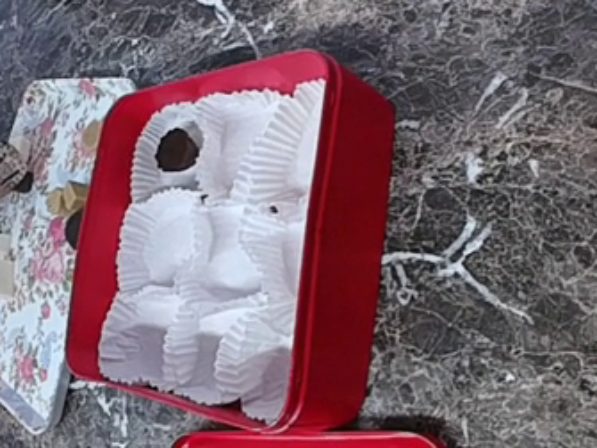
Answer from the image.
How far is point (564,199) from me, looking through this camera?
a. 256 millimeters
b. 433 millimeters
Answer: a
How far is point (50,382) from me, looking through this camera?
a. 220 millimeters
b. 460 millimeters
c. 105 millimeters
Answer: b
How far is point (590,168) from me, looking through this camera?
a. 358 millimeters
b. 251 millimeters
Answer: b
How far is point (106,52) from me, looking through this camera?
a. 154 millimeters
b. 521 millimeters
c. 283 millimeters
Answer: b
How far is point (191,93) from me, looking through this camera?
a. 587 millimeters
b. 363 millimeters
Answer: b
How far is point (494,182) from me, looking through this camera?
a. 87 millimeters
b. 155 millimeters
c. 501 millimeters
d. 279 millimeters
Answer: d
